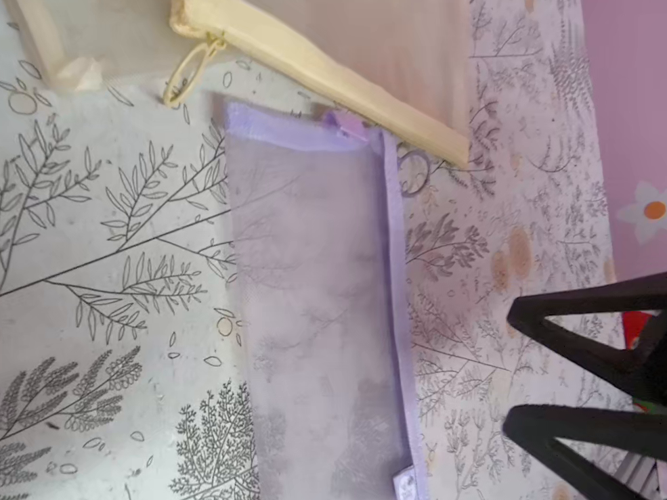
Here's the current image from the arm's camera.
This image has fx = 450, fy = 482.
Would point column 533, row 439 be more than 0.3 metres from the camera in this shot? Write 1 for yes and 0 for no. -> 0
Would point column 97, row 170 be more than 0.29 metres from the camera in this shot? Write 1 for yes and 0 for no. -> 0
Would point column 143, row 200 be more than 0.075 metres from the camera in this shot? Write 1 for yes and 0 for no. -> 1
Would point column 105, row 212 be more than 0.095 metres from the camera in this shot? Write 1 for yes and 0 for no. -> 1
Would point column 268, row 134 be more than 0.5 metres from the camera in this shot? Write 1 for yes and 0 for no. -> 0
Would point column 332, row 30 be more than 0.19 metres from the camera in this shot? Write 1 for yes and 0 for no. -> 1
